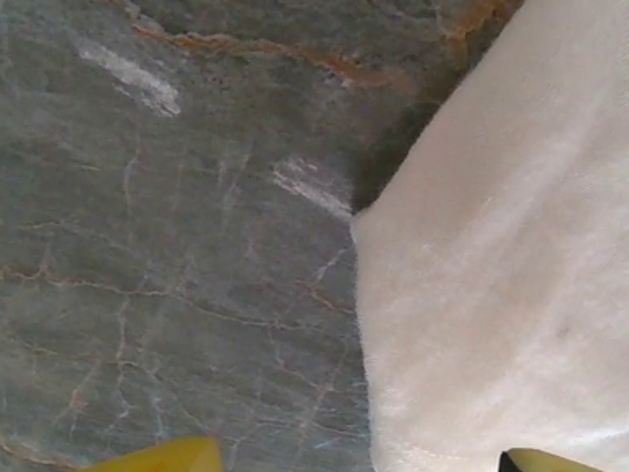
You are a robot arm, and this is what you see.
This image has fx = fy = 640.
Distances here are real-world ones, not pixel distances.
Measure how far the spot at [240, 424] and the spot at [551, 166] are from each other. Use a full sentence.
A string stretched from the spot at [240, 424] to the spot at [551, 166] would measure 3.8in.
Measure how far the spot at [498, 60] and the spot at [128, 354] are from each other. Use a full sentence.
A string stretched from the spot at [498, 60] to the spot at [128, 354] would measure 3.8in.
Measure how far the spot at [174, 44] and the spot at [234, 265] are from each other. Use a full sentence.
A string stretched from the spot at [174, 44] to the spot at [234, 265] would measure 1.7in.
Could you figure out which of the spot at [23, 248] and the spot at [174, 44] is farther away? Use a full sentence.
Out of the spot at [23, 248] and the spot at [174, 44], the one further from the camera is the spot at [23, 248].
